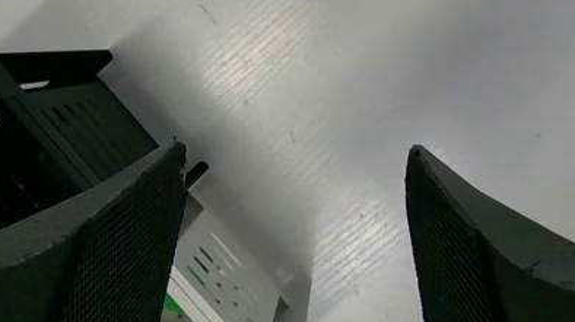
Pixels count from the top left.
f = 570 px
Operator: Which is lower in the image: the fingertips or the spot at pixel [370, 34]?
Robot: The fingertips are lower in the image.
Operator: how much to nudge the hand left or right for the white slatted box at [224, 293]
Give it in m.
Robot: Estimate: 0.044 m left.
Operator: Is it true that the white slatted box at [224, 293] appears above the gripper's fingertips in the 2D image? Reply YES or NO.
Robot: NO.
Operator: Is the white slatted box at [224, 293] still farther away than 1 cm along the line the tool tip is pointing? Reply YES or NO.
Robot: YES.
